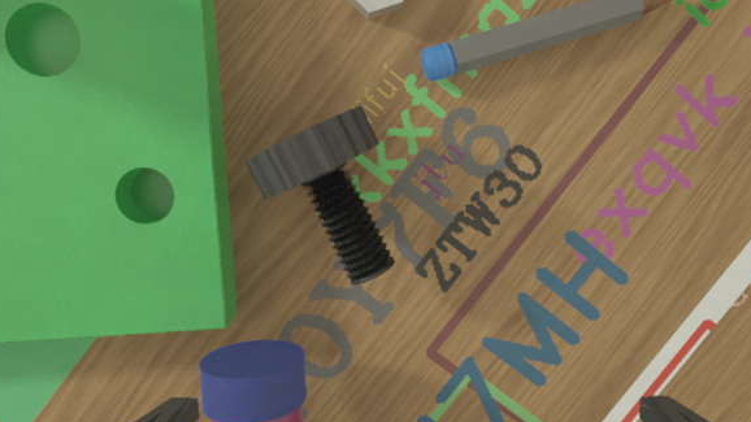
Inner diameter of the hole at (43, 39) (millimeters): 20
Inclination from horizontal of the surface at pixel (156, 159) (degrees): 0
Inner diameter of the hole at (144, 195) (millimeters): 17
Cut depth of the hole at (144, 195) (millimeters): 13
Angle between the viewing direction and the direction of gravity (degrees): 8
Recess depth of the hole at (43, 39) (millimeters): 7
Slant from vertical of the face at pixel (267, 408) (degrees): 69
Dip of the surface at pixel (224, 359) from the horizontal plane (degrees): 90
